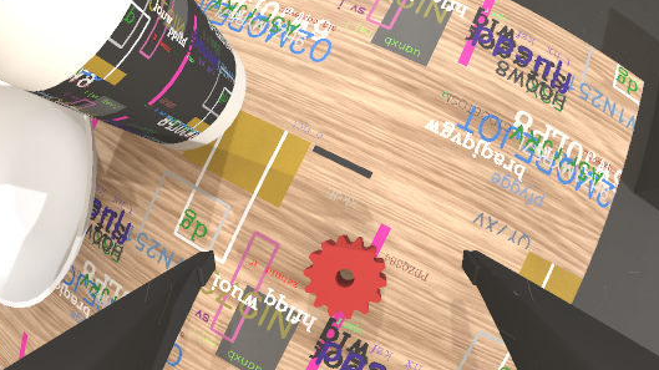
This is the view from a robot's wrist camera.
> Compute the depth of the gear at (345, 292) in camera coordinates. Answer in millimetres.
143mm or so.
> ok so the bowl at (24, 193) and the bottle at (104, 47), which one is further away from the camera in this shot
It would be the bowl.
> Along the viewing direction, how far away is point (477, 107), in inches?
Roughly 6.5in from the viewpoint.
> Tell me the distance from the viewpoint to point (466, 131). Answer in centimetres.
It's roughly 16.5cm from the lens.
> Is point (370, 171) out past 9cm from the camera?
yes
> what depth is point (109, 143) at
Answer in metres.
Close to 0.185m.
